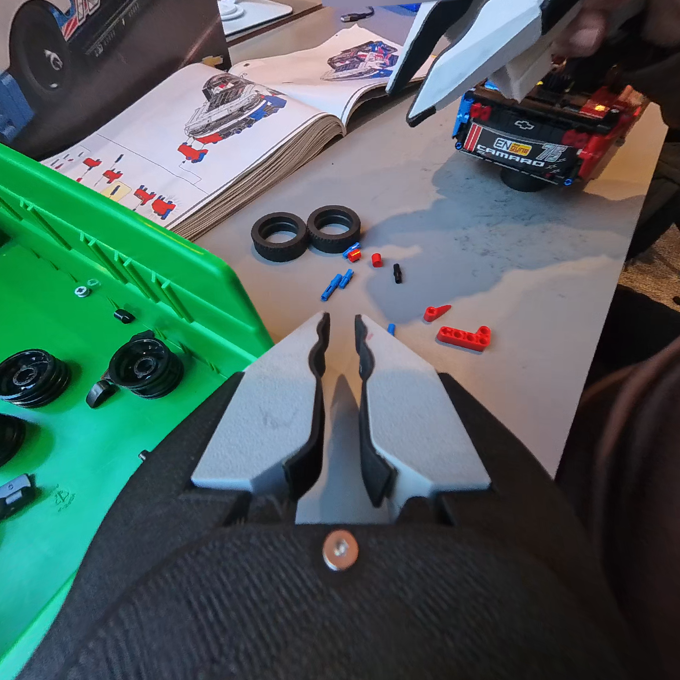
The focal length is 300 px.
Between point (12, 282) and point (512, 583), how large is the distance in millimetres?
326

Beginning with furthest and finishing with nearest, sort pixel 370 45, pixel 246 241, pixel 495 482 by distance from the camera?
pixel 370 45
pixel 246 241
pixel 495 482

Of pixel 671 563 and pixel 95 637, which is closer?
pixel 95 637

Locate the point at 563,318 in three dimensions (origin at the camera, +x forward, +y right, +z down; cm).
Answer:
(20.3, 15.5, -1.5)

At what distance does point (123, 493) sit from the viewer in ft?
0.21

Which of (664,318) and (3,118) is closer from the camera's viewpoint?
(3,118)

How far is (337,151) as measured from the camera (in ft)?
1.02

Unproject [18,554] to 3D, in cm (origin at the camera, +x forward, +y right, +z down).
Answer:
(13.7, -14.8, 9.9)

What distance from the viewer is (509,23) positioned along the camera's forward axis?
0.13 metres

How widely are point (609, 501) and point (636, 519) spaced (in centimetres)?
1.7

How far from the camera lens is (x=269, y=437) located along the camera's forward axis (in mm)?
74

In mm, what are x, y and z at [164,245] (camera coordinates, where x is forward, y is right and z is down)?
(98, -57, -31)

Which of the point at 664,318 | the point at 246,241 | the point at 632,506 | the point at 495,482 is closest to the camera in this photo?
the point at 495,482

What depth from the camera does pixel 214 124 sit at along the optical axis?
0.29 m

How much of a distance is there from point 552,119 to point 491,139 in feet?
0.14

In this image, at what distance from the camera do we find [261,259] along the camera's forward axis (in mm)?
233

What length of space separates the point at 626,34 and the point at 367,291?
0.23m

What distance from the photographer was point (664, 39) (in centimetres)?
18.5

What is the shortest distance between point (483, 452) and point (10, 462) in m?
0.23

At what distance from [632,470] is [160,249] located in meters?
0.27

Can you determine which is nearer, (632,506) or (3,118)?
(632,506)

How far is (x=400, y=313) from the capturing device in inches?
8.16

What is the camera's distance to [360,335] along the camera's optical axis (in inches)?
4.78
